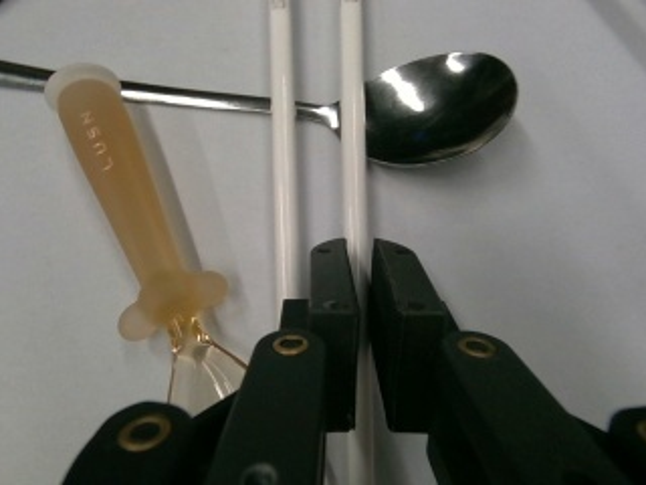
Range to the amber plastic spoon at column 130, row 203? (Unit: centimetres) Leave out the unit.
11.0
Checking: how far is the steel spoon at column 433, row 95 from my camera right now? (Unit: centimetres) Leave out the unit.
11.6
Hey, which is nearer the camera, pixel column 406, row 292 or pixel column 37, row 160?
pixel column 406, row 292
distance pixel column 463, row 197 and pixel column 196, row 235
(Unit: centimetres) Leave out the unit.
7.5
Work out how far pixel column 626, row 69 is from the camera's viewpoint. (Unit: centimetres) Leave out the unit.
13.7
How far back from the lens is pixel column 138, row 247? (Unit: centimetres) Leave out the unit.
10.6
